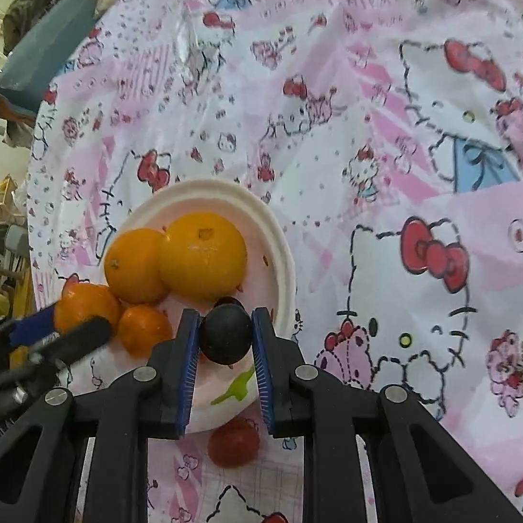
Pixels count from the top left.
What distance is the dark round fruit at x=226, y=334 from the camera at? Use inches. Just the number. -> 4
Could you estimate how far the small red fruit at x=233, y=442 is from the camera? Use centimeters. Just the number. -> 16
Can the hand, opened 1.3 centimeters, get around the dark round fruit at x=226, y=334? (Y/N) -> N
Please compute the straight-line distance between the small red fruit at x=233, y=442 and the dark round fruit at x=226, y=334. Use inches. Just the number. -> 4
